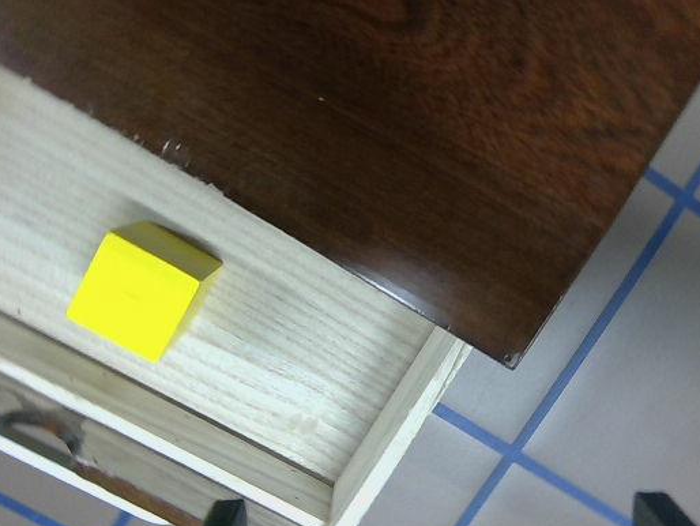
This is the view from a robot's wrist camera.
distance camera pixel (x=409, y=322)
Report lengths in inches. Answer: That's 16.4 inches.
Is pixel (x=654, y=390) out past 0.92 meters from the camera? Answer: no
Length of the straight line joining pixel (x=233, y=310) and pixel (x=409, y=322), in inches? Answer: Estimated: 4.5 inches.
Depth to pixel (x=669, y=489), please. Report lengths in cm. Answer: 49.8 centimeters or so.
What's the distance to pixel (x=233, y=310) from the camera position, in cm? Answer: About 40.2 centimeters from the camera.
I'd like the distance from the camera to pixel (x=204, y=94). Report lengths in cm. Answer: Around 25.6 centimeters.
